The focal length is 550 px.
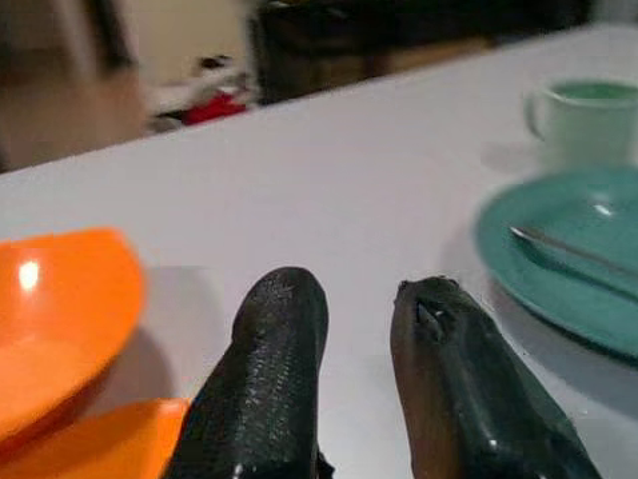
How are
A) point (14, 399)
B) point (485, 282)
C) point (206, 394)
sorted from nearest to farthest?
point (206, 394) < point (14, 399) < point (485, 282)

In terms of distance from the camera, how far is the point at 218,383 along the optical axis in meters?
0.068

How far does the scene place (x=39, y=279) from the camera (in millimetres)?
332

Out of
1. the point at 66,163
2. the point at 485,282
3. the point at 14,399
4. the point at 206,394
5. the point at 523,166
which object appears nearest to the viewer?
the point at 206,394

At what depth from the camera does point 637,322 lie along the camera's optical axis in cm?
30.3

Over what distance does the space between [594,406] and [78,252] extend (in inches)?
11.69

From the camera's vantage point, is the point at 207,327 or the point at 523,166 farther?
the point at 523,166

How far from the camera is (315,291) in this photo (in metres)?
0.086

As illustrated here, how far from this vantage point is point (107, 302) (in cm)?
30.7

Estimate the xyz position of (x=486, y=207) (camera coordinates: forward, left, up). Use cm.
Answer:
(37.9, -11.6, 2.2)

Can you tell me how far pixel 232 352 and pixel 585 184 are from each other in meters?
0.402

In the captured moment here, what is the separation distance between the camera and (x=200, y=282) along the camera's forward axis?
0.379 m

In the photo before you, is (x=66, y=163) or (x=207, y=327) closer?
(x=207, y=327)

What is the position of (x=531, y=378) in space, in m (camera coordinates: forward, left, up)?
(0.072, -0.028, -0.019)

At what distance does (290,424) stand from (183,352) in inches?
10.70

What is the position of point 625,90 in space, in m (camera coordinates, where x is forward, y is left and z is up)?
(0.454, -0.254, 0.124)

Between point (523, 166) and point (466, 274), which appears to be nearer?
point (466, 274)

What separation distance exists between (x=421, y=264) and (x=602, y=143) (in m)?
0.190

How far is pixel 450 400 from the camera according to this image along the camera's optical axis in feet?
0.221

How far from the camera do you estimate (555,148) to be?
45.7cm

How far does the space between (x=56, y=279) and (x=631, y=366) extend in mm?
327

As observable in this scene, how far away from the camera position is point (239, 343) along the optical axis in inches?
2.90
